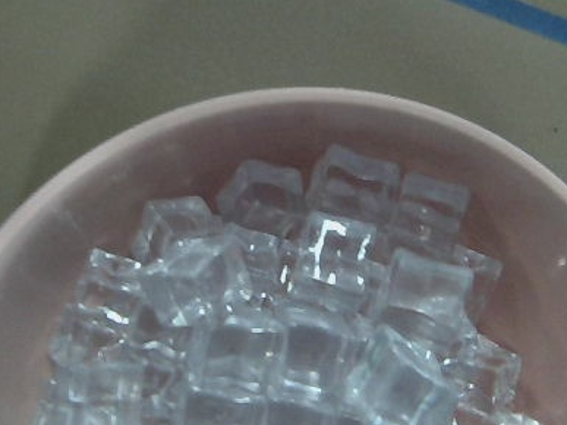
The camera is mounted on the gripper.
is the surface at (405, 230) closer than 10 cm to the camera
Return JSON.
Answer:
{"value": false}
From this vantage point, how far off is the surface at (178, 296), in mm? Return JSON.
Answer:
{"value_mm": 205}
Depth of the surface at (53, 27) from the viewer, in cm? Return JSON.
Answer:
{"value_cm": 25.3}
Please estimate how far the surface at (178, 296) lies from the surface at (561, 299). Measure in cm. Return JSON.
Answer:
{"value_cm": 11.5}
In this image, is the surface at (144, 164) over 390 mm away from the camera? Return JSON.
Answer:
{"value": false}
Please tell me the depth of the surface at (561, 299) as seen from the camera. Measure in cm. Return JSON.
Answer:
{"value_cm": 21.1}
